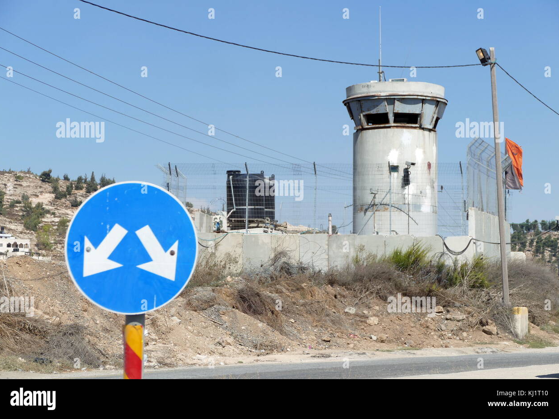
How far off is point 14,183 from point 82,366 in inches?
2425

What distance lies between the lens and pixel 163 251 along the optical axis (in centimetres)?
338

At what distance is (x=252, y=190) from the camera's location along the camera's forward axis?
21.0 metres

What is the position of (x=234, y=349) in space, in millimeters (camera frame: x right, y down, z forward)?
(-1006, 3139, 14093)

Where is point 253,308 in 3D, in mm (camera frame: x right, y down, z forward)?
(-667, 2555, 16125)

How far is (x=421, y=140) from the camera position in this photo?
77.2 feet

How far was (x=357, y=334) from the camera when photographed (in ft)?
54.2

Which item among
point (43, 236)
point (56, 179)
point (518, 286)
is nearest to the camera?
point (518, 286)

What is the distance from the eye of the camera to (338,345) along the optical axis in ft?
51.1

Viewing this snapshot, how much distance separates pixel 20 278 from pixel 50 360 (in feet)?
12.5

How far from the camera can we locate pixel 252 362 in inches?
505

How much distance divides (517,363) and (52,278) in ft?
34.7

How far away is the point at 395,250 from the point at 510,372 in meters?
9.75

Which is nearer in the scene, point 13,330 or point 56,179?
point 13,330

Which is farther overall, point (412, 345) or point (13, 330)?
point (412, 345)

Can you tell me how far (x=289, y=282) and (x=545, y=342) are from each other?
714cm

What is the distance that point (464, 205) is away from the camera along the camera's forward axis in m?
20.6

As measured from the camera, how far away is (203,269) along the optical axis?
750 inches

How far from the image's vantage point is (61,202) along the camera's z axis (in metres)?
64.1

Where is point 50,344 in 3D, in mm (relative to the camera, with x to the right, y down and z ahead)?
(-4272, 2530, 11733)

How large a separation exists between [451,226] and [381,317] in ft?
15.8

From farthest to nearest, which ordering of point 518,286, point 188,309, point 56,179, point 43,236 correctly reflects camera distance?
point 56,179 > point 43,236 > point 518,286 > point 188,309
